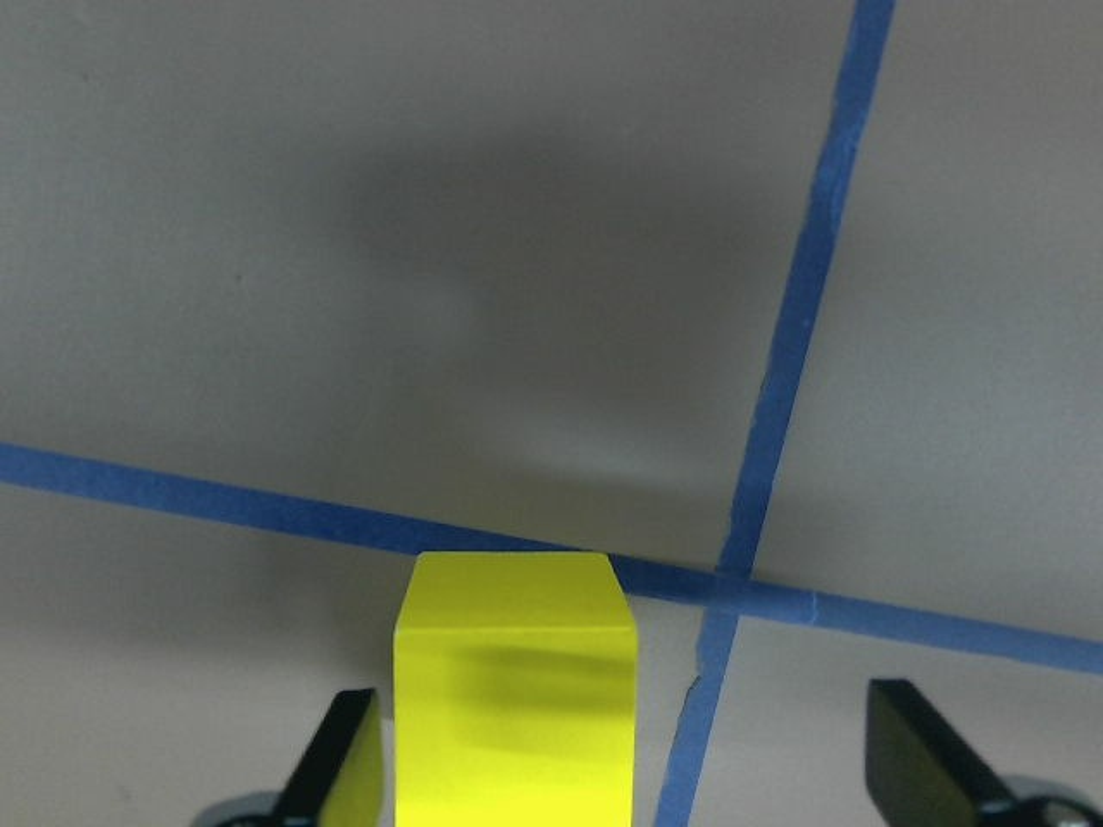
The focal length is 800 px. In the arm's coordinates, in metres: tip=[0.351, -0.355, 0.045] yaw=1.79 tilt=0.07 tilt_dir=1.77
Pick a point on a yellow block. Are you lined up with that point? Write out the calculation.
Yellow block: pixel (514, 690)
Going straight down, the gripper lands at: (617, 701)
Error right in the picture ≈ -0.021 m
Error up in the picture ≈ 0.004 m
Picture right, in the arm's axes = (cos(yaw), sin(yaw)) = (cos(1.79), sin(1.79)) = (-0.217, 0.976)
Picture up, in the arm's axes = (-sin(yaw), cos(yaw)) = (-0.976, -0.217)
Move = error right × picture right + error up × picture up = -0.021 × (-0.217, 0.976) + 0.004 × (-0.976, -0.217) = (0.001, -0.021) m
New position = tip + move = (0.351, -0.355) + (0.001, -0.021) = (0.352, -0.376) m
Distance to move = √(0.001² + (-0.021)²) = 0.021 m
Lined up (within 0.02 m)? 0.021 ≥ 0.02, so no
